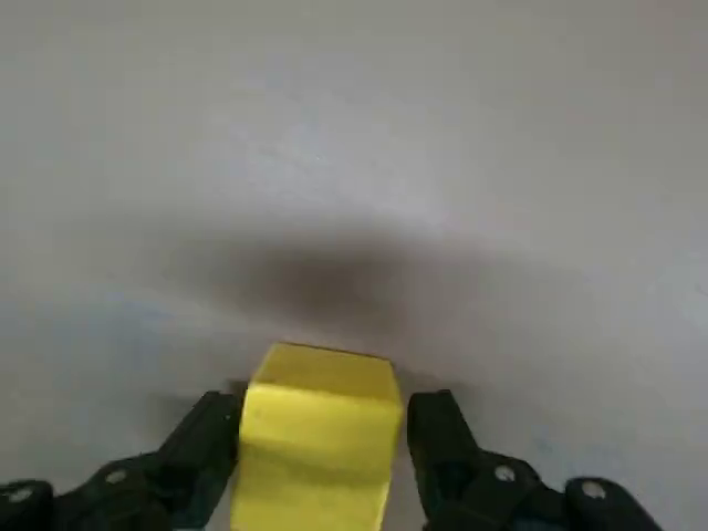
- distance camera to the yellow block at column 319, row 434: 13.0 cm
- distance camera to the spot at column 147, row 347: 17.4 cm
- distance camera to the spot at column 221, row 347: 17.5 cm
